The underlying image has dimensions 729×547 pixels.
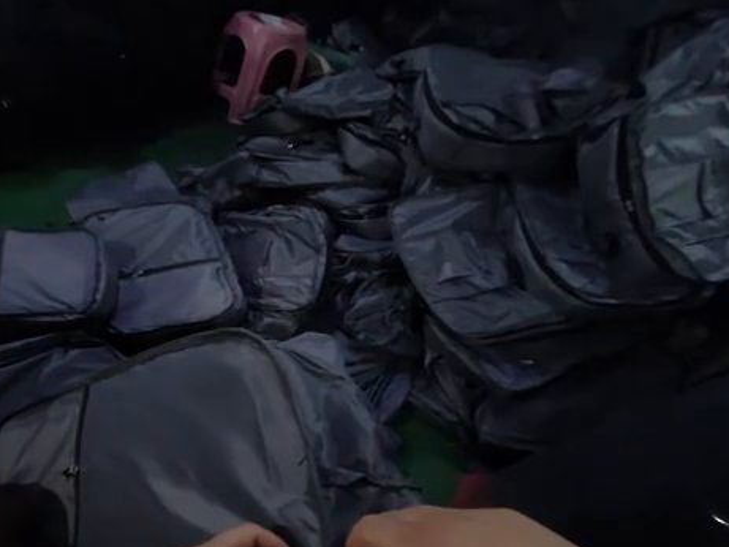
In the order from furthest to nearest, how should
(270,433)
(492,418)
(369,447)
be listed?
(492,418), (369,447), (270,433)

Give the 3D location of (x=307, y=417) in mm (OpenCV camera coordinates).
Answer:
(-38, 134, 342)

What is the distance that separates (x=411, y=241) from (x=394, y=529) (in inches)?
39.32

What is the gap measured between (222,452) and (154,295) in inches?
32.83

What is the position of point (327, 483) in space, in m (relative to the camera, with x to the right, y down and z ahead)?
(-0.020, 0.182, 0.306)

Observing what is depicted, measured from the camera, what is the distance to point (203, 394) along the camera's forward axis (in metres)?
0.380

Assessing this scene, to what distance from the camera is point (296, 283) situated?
1189 mm

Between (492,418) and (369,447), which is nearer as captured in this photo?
(369,447)

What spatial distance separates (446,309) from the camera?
1.130m

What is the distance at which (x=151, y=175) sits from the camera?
1.481 meters

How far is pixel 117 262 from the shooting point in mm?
1128

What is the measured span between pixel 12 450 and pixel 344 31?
298.5 cm

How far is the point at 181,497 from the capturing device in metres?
0.327

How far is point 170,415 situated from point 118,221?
3.208ft

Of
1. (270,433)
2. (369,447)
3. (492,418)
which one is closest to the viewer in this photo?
(270,433)

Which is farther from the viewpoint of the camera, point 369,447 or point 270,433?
point 369,447

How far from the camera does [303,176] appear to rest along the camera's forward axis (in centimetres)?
147.3

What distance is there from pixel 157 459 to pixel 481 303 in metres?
0.885

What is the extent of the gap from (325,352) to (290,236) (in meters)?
0.907

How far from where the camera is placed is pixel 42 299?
0.922 metres

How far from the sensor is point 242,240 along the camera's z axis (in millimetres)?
1318

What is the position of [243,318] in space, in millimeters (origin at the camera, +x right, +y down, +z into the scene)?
(-278, 129, 1147)
